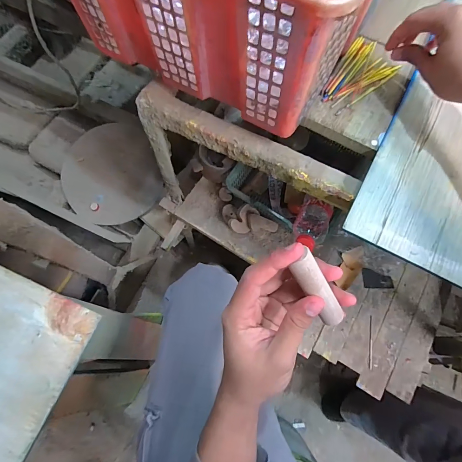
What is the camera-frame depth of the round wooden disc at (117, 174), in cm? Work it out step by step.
Edges: (111, 122), (111, 225)
True span across the line of sight ≈ 31.4 cm
Span in the image = 225 - 122 = 103 px
Focal length ≈ 290 px
Depth = focal length * true span / span in the image = 290 * 31.4 / 103 = 88.4 cm
